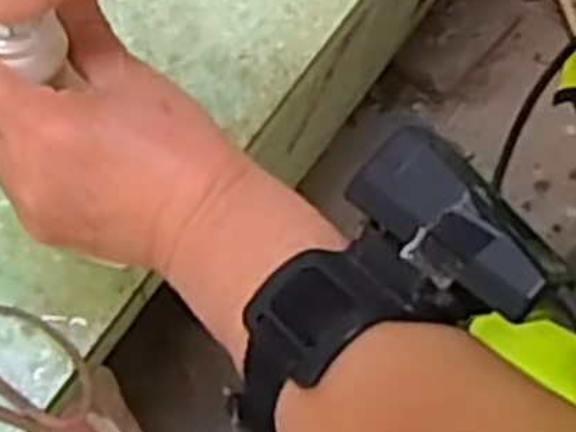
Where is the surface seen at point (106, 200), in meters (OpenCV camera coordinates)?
(-0.064, -0.006, 0.356)

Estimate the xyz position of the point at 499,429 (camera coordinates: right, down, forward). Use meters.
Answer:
(0.054, 0.056, 0.278)

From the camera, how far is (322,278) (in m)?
0.32

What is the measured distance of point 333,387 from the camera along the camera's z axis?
0.976 ft

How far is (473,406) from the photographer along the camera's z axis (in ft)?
0.94

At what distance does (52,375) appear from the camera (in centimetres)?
54.1

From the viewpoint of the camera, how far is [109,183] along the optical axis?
0.35 metres

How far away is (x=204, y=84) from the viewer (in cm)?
60.0

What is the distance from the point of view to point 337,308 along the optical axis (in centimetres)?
30.9

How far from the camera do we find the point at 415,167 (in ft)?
1.09

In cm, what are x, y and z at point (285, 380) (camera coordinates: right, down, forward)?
(-0.1, 5.0, 31.5)

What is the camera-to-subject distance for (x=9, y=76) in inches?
14.03
